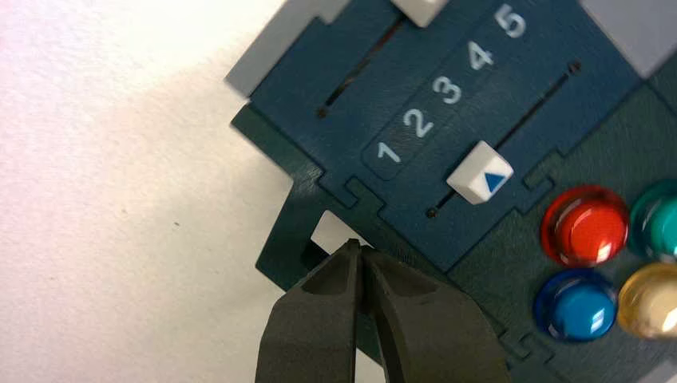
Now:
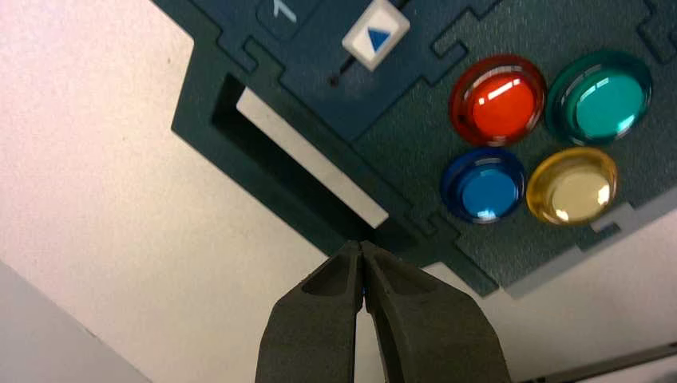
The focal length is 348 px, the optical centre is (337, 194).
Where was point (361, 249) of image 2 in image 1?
on the gripper
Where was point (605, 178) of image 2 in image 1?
out of view
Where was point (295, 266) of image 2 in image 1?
out of view
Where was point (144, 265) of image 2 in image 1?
out of view
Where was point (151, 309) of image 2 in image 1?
out of view
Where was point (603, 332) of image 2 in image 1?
out of view
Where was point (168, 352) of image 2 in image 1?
out of view
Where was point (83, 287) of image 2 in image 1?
out of view
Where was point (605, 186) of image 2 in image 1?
out of view
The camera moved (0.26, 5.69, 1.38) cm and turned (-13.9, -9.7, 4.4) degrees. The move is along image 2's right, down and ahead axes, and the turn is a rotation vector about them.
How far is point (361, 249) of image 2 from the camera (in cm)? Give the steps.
Same point in image 1: it moves with the camera, so can't triangulate
Depth ~ 12.7 cm
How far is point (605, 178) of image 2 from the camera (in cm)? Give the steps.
Same point in image 1: out of view, so can't triangulate
Depth ~ 12.6 cm
